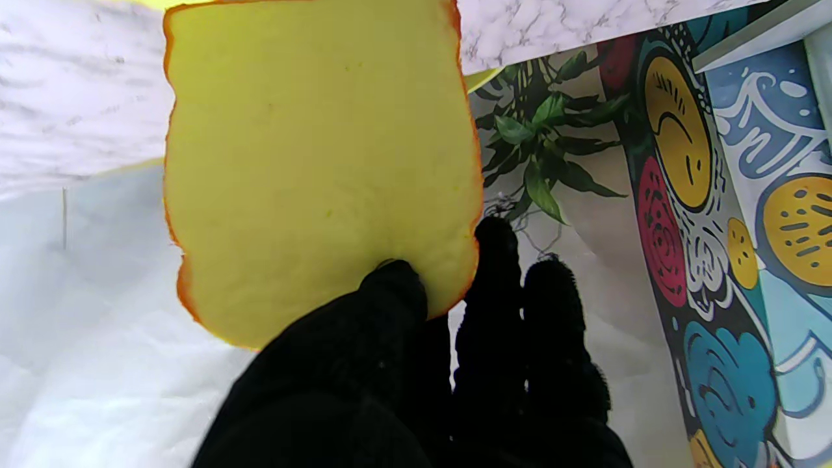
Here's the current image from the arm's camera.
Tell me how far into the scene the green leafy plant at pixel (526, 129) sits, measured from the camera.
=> 67.0cm.
